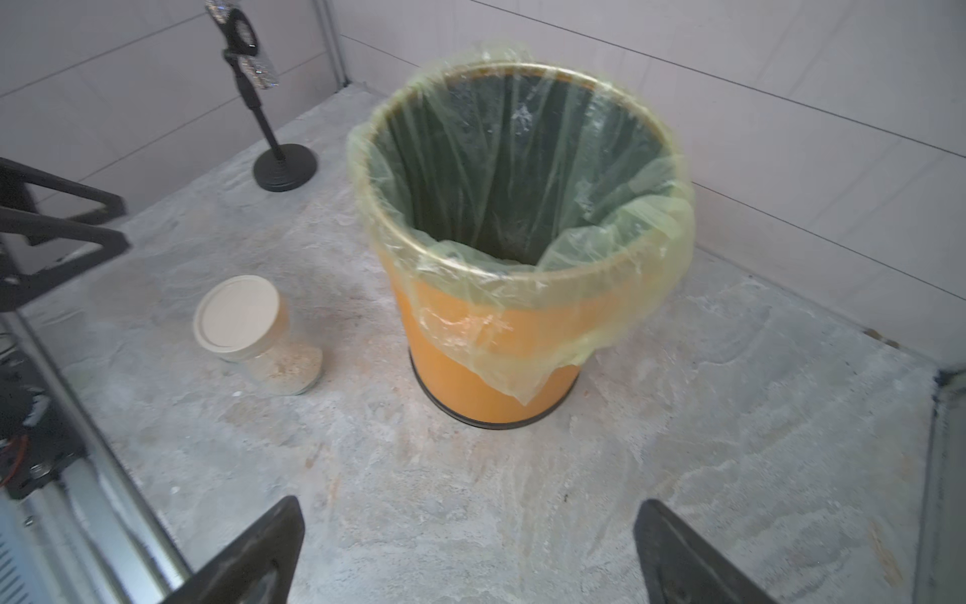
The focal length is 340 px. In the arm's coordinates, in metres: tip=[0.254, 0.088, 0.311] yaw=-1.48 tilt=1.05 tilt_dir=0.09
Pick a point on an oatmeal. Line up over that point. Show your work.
Oatmeal: pixel (292, 363)
Going straight down, the gripper lands at: (470, 547)
Gap right in the picture ≈ -0.199 m
Gap up in the picture ≈ 0.158 m
Picture right, in the arm's axes = (cos(yaw), sin(yaw)) = (cos(-1.48), sin(-1.48)) = (0.091, -0.996)
Picture up, in the arm's axes = (-sin(yaw), cos(yaw)) = (0.996, 0.091)
Move = gap right × picture right + gap up × picture up = -0.199 × (0.091, -0.996) + 0.158 × (0.996, 0.091) = (0.139, 0.213) m
New position = tip + move = (0.254, 0.088) + (0.139, 0.213) = (0.393, 0.301) m
Distance to move = √(0.139² + 0.213²) = 0.254 m
Already lined up (within 0.02 m)? 0.254 ≥ 0.02, so no
